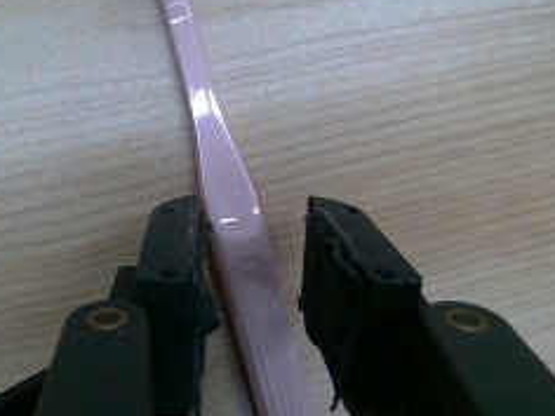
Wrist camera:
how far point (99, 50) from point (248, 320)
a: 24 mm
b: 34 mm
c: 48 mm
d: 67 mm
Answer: d
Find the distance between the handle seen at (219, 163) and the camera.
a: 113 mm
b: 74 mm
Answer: a
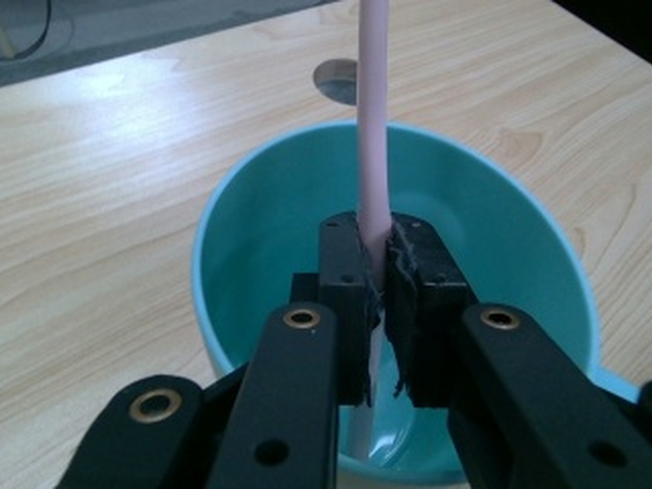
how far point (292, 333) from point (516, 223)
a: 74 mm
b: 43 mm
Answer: a
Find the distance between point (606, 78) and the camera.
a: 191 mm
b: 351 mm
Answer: b
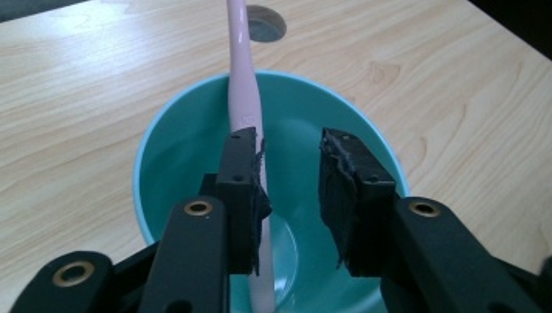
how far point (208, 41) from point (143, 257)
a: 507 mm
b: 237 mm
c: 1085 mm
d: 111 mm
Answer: b
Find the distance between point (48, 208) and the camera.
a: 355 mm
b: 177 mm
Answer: b
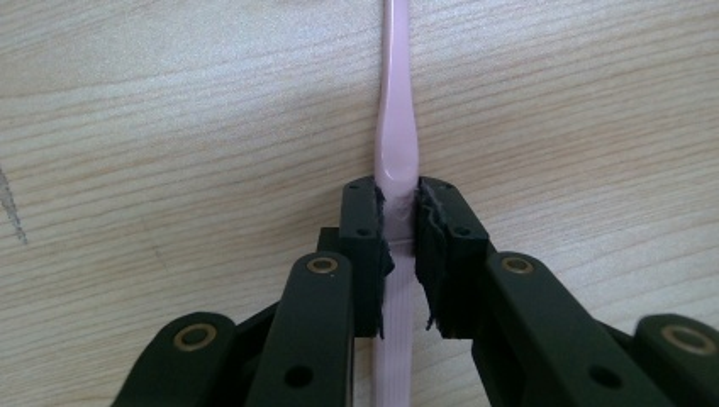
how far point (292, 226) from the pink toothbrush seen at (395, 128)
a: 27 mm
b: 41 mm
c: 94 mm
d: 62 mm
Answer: b
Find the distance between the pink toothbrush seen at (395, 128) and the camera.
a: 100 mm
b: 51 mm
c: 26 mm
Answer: a
